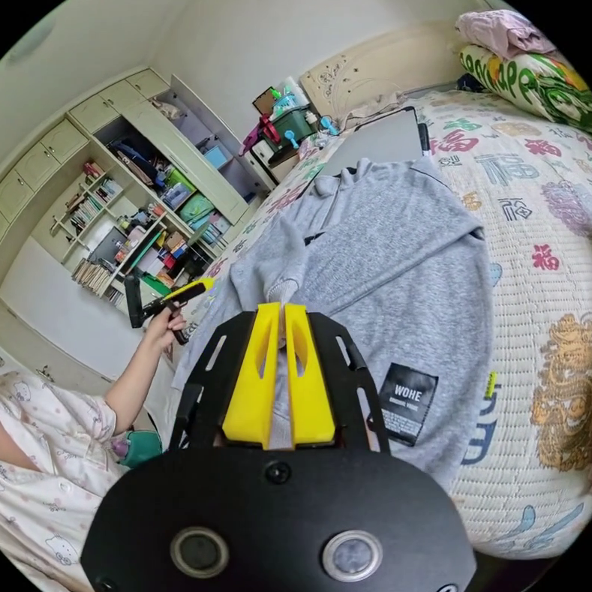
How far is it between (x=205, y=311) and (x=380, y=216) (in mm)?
720

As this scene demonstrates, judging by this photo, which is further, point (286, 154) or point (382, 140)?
point (286, 154)

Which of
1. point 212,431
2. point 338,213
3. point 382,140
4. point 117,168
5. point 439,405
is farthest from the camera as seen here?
point 117,168

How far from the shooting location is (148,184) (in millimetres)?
2435

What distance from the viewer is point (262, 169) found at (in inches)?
109.14

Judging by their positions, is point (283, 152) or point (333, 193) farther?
point (283, 152)

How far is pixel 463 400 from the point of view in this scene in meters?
0.201

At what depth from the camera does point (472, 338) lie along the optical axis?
24.1 cm

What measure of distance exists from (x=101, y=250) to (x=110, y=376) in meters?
2.202

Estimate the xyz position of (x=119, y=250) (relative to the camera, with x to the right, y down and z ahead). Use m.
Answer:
(-2.598, -0.727, 2.468)

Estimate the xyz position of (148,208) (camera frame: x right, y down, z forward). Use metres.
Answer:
(-2.187, -1.375, 2.610)

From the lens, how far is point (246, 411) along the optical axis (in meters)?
0.063

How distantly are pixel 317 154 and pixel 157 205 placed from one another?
244.8 cm

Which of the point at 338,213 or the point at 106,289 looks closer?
the point at 338,213

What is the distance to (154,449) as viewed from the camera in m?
1.180

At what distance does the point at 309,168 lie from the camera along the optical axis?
1.396 meters

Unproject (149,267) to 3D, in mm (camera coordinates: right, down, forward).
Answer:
(-2315, -495, 2892)

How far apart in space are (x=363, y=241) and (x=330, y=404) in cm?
46.2

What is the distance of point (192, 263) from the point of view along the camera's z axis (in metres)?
3.102

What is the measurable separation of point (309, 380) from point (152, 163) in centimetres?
391.3

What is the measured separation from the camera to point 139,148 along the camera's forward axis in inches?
88.01

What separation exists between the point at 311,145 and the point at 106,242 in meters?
3.108

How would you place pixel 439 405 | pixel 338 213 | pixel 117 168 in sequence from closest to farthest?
pixel 439 405, pixel 338 213, pixel 117 168
